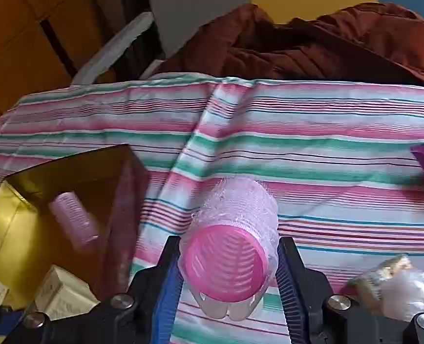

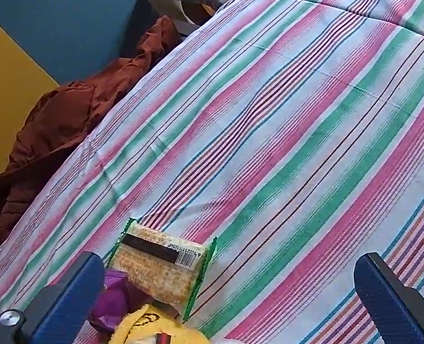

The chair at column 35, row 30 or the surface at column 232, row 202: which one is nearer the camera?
surface at column 232, row 202
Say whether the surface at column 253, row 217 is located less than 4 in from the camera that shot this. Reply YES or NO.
NO.
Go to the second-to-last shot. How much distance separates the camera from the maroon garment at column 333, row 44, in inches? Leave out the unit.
17.3
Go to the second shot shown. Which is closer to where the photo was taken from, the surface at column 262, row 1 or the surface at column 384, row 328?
surface at column 384, row 328
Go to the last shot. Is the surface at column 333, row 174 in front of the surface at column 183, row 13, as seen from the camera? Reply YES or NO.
YES.
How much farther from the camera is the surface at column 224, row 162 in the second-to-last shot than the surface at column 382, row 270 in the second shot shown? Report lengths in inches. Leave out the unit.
10.1
